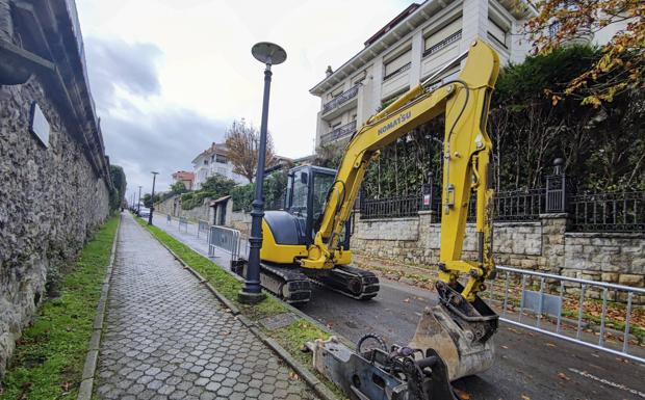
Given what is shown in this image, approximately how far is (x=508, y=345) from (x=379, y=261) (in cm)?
752

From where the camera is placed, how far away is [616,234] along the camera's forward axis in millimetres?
6625

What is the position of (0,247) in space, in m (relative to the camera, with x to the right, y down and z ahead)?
(-2.80, 0.42, 2.75)

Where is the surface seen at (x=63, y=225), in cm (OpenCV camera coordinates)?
(-507, 51, 620)

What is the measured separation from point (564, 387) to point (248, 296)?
4.31 metres

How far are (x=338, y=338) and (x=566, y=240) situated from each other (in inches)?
255

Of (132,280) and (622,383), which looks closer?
(622,383)

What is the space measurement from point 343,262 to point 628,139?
302 inches

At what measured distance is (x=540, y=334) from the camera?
16.5 ft

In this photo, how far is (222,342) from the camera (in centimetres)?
385

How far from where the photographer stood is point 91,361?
3.11 m

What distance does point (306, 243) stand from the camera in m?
6.23

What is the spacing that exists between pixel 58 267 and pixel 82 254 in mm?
3734

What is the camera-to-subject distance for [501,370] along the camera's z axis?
362cm

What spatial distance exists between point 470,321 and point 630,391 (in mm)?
2257

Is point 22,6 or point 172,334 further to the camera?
point 172,334

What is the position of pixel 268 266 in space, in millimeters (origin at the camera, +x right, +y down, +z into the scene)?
(-1069, 1329, 6316)

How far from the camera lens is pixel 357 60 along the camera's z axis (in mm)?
22750

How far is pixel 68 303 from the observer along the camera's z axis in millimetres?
4633

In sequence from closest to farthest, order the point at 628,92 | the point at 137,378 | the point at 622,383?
the point at 137,378 → the point at 622,383 → the point at 628,92

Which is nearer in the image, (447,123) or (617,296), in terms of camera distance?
(447,123)

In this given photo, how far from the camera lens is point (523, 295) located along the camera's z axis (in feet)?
17.1

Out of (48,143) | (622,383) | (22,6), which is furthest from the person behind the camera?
(48,143)
